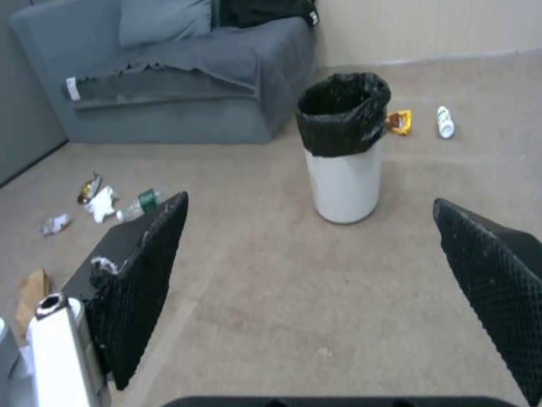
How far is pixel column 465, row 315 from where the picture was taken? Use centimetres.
Roughly 57.6 cm from the viewpoint.
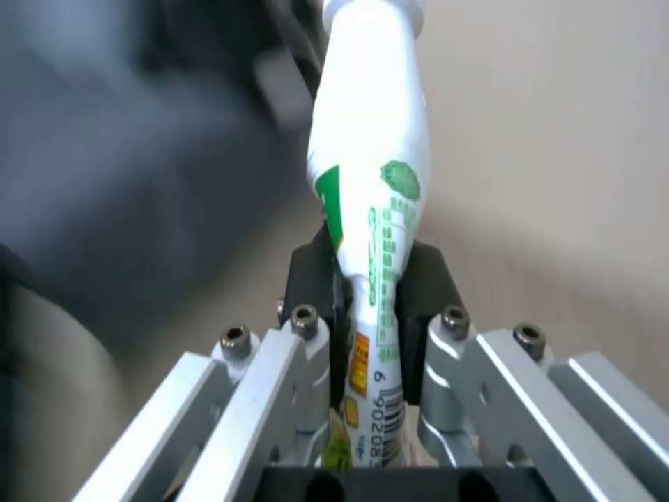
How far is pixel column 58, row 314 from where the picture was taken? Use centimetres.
Roughly 51.8 cm from the viewpoint.
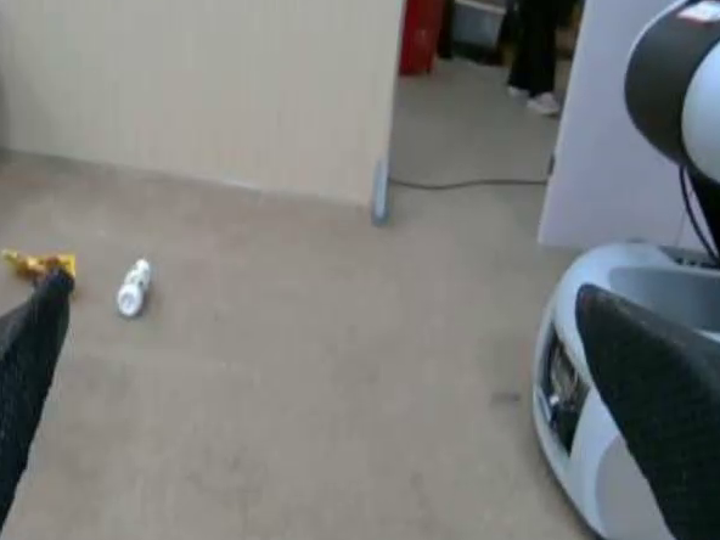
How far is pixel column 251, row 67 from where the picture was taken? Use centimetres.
Roughly 168.1 cm from the viewpoint.
